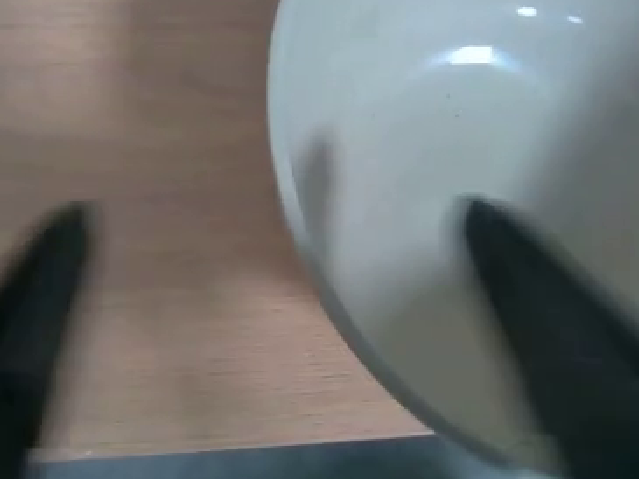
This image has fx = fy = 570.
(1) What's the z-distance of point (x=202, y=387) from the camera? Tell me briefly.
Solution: Point (x=202, y=387) sits about 7.0 in away.
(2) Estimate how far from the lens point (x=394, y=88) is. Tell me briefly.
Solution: Point (x=394, y=88) sits about 7.1 in away.
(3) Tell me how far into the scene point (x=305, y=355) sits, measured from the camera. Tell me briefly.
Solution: Depth: 7.3 in.
